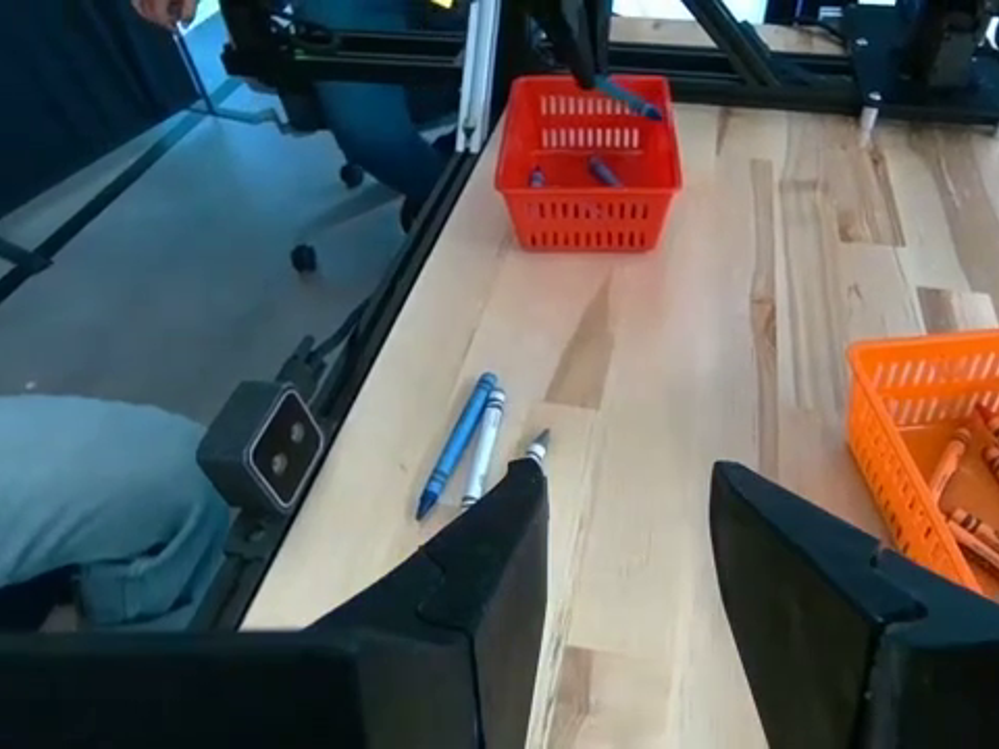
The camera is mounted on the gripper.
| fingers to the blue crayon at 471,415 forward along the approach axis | 8.9 inches |
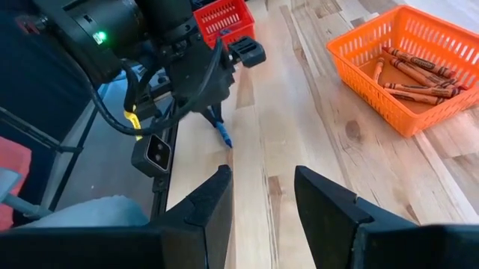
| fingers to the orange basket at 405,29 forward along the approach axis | 9.6 inches |
